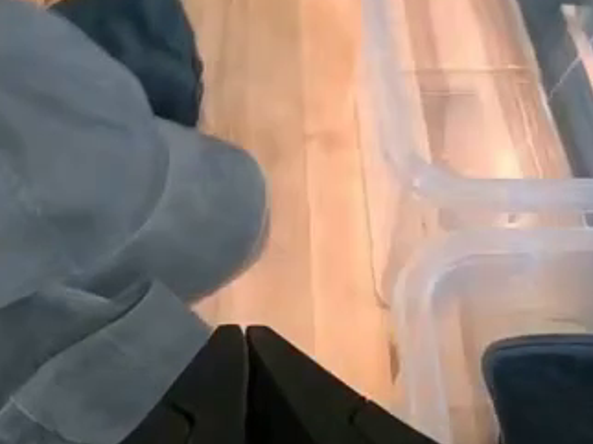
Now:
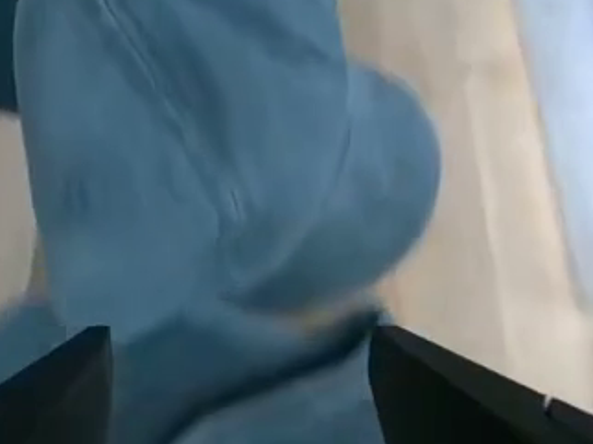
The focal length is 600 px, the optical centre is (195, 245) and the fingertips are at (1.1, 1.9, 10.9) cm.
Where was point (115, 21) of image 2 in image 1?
out of view
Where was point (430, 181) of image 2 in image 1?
[251, 212]
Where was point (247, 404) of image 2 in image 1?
[73, 348]
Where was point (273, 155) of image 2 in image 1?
[64, 183]
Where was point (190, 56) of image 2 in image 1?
[0, 121]
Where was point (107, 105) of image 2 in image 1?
out of view
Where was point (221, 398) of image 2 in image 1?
[61, 348]
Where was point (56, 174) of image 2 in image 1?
out of view
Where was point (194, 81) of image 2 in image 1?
[5, 135]
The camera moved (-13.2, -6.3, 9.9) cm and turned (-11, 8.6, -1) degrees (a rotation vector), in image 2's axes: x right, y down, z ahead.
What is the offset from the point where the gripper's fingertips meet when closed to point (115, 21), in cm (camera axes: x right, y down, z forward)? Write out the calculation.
In image 1: out of view, so can't triangulate
Depth by eye: about 15.1 cm
Right of the camera = (x - centre x) * depth / focal length = (115 - 195) * 15.1 / 600 = -2.0 cm
Down from the camera = (y - centre y) * depth / focal length = (21 - 245) * 15.1 / 600 = -5.6 cm
From the fingertips = (right, down, depth) - fingertips = (-2.0, -5.6, 15.1) - (1.1, 1.9, 10.9) = (-3.1, -7.5, 4.2) cm
Between the fingers? no
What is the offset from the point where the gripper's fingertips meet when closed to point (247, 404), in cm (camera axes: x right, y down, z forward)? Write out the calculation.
In image 1: (73, 348)
Lens distortion: small
With the camera's turn undone = (73, 348) rotated by (11, -8.6, 1) degrees = (-23, 231)
Shift in x = -23 - 247 = -270 px
Pixels from centre = -23 - 195 = -218 px
Depth = (focal length * move right - pixels from centre * move ahead) / shift = (600 * (-13.2) - (-218) * 9.9) / (-270) = (-7920 - (-2158.2)) / (-270) = -5761.8 / (-270) = 21.3 cm
Right of the camera = (x - centre x) * depth / focal length = (247 - 195) * 21.3 / 600 = 1.8 cm
Down from the camera = (y - centre y) * depth / focal length = (404 - 245) * 21.3 / 600 = 5.6 cm
From the fingertips = (right, down, depth) - fingertips = (1.8, 5.6, 21.3) - (1.1, 1.9, 10.9) = (0.7, 3.7, 10.4) cm
Between the fingers? no
